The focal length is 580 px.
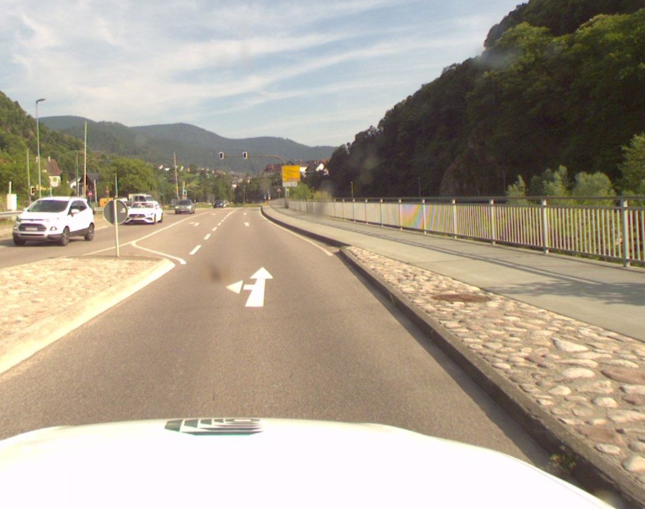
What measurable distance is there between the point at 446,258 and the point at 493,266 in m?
1.04

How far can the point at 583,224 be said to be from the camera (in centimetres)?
1511

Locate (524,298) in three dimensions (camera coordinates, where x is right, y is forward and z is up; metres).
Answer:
(2.53, 8.47, -0.52)

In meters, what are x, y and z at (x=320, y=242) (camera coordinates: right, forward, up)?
(-0.22, 20.31, 0.44)

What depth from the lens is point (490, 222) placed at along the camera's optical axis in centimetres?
1596

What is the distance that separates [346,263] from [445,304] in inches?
244

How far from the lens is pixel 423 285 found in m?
9.45

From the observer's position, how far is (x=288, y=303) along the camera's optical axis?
28.1ft

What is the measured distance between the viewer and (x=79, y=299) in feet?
24.6

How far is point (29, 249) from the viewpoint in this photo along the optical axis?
16137 mm

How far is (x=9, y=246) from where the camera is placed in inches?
677

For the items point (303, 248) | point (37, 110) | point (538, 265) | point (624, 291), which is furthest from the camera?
point (37, 110)

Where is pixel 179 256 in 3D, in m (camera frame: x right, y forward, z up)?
(-3.87, 15.15, -0.05)

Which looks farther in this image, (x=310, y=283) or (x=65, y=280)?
(x=310, y=283)

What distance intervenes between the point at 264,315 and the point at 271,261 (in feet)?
21.7

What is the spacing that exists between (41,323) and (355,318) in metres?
3.80

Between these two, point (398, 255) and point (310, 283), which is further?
point (398, 255)

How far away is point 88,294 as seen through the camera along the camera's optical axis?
309 inches

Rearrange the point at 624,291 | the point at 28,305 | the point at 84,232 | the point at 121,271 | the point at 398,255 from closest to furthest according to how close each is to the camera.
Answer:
the point at 28,305
the point at 624,291
the point at 121,271
the point at 398,255
the point at 84,232

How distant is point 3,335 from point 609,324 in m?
6.24

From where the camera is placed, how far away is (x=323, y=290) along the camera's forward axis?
9933 millimetres

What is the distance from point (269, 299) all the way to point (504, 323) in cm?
342

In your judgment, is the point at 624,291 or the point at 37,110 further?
the point at 37,110
